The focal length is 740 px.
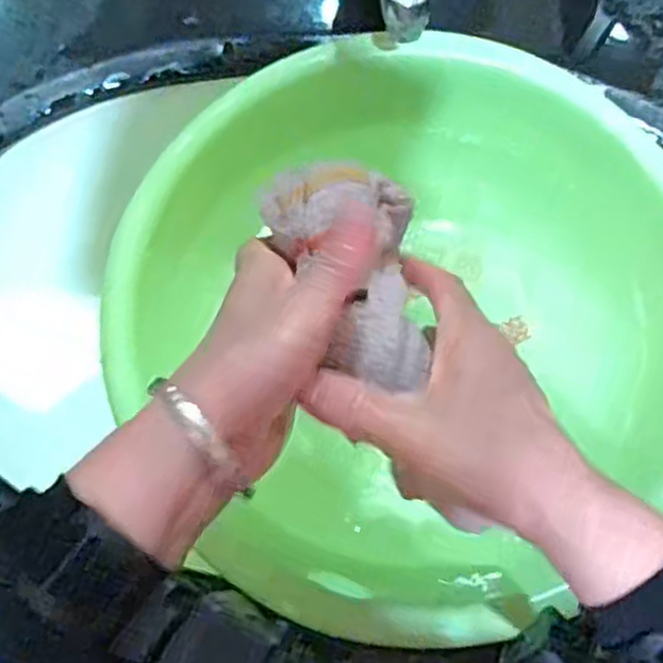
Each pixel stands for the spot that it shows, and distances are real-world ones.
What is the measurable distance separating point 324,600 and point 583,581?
167 millimetres

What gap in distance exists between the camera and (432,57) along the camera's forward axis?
0.46m

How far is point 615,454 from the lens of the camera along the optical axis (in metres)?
0.47

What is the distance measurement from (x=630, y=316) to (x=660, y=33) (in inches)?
6.96

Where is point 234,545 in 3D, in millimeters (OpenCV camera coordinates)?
(-53, 117, 410)

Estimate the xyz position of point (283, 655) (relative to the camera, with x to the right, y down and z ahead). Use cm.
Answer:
(-2.4, 16.2, 37.7)

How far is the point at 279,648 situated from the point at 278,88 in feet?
1.00

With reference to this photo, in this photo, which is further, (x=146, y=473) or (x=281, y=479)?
(x=281, y=479)

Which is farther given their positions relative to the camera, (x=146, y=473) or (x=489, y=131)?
(x=489, y=131)

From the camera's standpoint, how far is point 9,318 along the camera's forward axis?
514 mm

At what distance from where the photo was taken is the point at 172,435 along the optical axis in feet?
0.89

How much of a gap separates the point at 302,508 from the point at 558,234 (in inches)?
9.52

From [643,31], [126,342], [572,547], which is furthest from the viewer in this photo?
[643,31]

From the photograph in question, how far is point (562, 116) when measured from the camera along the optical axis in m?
0.46

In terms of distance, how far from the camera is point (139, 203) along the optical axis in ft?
1.39

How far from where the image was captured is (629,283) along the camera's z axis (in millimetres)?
467

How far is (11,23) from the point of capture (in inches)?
17.27

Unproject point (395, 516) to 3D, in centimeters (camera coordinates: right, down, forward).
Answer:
(4.0, 11.6, 47.3)

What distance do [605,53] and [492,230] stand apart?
13.0 centimetres

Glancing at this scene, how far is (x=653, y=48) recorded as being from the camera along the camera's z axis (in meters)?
0.46

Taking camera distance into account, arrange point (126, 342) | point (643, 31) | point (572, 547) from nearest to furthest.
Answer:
point (572, 547) < point (126, 342) < point (643, 31)

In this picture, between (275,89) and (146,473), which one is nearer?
(146,473)

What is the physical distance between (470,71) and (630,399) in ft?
0.74
